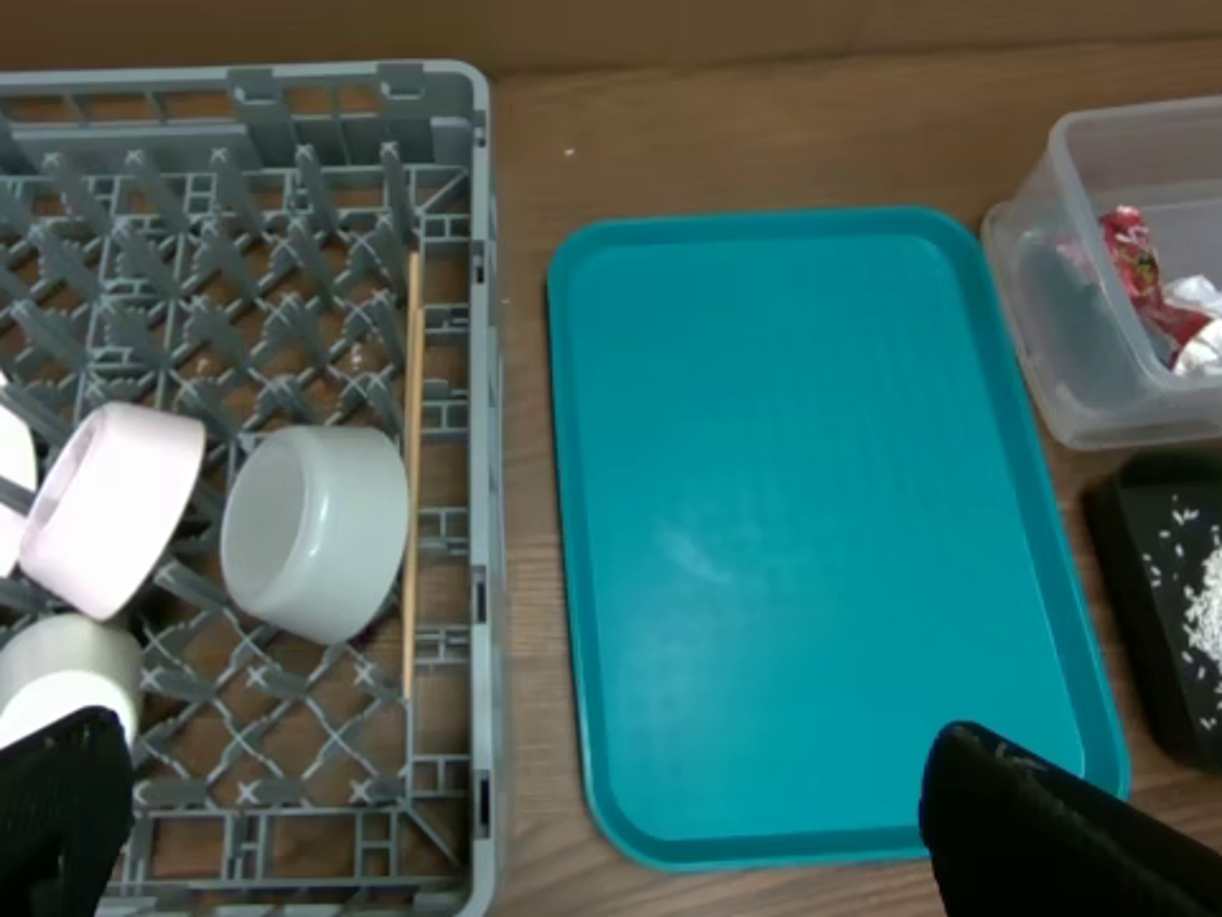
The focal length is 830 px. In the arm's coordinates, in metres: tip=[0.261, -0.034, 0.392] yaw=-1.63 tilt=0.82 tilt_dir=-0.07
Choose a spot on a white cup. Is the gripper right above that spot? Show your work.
White cup: at (314, 523)
Going straight down, the gripper lands at: (513, 774)
Offset right in the picture ≈ -0.096 m
Offset up in the picture ≈ 0.109 m
Picture right, in the arm's axes = (cos(yaw), sin(yaw)) = (cos(-1.63), sin(-1.63)) = (-0.059, -0.998)
Picture up, in the arm's axes = (-sin(yaw), cos(yaw)) = (0.998, -0.059)
Move = offset right * picture right + offset up * picture up = -0.096 * (-0.059, -0.998) + 0.109 * (0.998, -0.059) = (0.114, 0.089) m
Target = tip + move = (0.261, -0.034) + (0.114, 0.089) = (0.375, 0.055) m
Length of the move = sqrt(0.114^2 + 0.089^2) = 0.145 m
Lined up (within 0.02 m)? 0.145 >= 0.02, so no
